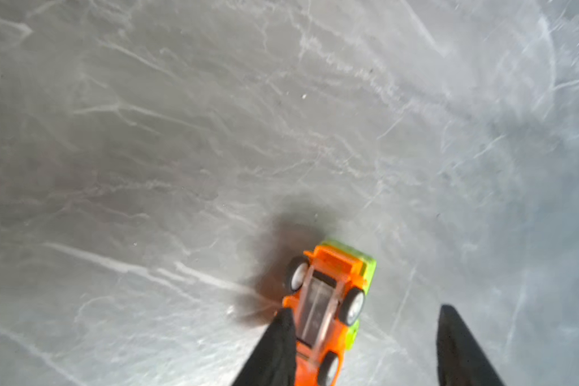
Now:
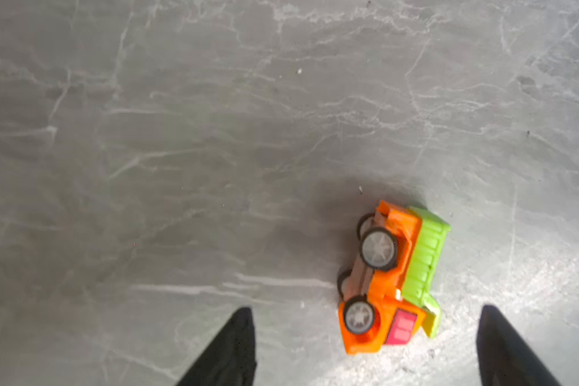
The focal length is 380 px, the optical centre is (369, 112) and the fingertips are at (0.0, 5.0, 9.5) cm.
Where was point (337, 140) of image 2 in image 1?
[312, 167]
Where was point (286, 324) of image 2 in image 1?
[206, 327]
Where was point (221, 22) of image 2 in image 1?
[256, 21]
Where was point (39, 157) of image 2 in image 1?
out of view
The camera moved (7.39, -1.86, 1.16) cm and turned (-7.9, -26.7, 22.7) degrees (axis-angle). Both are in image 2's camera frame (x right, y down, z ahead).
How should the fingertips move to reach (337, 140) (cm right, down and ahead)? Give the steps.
Match in image 1: (312, 167)
Lens distortion: small
Without the rotation = (312, 167) rotated by (7.9, 26.7, -22.7) degrees = (505, 98)
Shift in x = 505 − 337 = 168 px
Pixels from centre = 505 − 369 = 136 px
Depth = (focal length × move right − pixels from centre × move ahead) ÷ shift = (380 × 7.39 − 136 × 1.16) ÷ 168 = (2808.2 − 157.76) ÷ 168 = 2650.44 ÷ 168 = 15.8 cm
Right of the camera = (x − centre x) × depth ÷ focal length = (337 − 369) × 15.8 ÷ 380 = -1.3 cm
Down from the camera = (y − centre y) × depth ÷ focal length = (140 − 112) × 15.8 ÷ 380 = 1.2 cm
From the fingertips = (right, down, depth) − fingertips = (-1.3, 1.2, 15.8) − (0.0, 5.0, 9.5) = (-1.3, -3.8, 6.3) cm
Would the fingertips close on that exact spot? no
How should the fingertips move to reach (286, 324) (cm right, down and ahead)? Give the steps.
Match in image 1: (206, 327)
Lens distortion: small
Without the rotation = (206, 327) rotated by (7.9, 26.7, -22.7) degrees = (467, 265)
Shift in x = 467 − 286 = 181 px
Pixels from centre = 467 − 369 = 98 px
Depth = (focal length × move right − pixels from centre × move ahead) ÷ shift = (380 × 7.39 − 98 × 1.16) ÷ 181 = (2808.2 − 113.68) ÷ 181 = 2694.52 ÷ 181 = 14.9 cm
Right of the camera ≈ -3.2 cm
Down from the camera ≈ 7.8 cm
From the fingertips = (right, down, depth) − fingertips = (-3.2, 7.8, 14.9) − (0.0, 5.0, 9.5) = (-3.2, 2.8, 5.4) cm
Would the fingertips close on that exact spot? no
